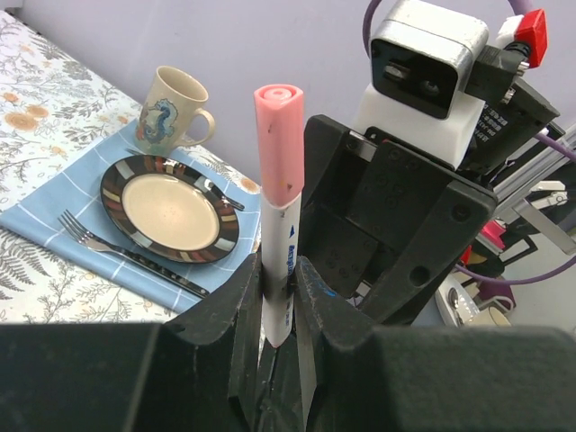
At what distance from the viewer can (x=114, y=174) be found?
522mm

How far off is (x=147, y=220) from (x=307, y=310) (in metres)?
0.472

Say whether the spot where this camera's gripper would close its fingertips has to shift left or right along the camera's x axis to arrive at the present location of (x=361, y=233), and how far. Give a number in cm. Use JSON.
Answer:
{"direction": "right", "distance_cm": 4.6}

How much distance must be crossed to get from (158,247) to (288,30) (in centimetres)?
47.5

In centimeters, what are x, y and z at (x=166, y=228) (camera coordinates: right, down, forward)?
(-17.2, 1.3, 52.9)

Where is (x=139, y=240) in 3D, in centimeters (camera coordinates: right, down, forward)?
(-18.6, 2.8, 46.5)

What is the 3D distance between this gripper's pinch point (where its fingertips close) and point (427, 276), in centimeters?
6.9

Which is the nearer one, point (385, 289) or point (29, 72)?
point (385, 289)

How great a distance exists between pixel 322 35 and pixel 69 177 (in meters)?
0.503

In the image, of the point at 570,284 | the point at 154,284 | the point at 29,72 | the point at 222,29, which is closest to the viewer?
the point at 154,284

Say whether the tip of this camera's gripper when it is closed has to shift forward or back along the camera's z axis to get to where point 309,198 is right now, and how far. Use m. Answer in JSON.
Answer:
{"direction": "forward", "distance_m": 0.033}

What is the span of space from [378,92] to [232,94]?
624 millimetres

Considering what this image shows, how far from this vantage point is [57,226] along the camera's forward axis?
0.434 m

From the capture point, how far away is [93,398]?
0.030 metres

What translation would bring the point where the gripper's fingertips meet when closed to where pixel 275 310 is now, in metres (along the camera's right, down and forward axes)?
(-0.001, 0.016, -0.017)

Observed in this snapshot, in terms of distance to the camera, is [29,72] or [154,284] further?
[29,72]

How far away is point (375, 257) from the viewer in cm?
19.8

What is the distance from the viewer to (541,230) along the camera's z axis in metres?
0.771

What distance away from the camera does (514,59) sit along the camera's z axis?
134mm

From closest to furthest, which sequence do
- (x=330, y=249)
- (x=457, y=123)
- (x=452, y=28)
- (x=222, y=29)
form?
1. (x=452, y=28)
2. (x=457, y=123)
3. (x=330, y=249)
4. (x=222, y=29)

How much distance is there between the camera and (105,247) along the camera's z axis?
1.484 ft

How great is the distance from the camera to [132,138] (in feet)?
2.092

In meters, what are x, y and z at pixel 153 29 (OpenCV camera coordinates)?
(-0.257, -0.383, 0.704)

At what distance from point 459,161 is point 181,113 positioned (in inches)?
20.01

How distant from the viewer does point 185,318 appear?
8.1cm

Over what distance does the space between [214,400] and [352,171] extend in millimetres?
154

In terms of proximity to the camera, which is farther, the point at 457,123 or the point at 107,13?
the point at 107,13
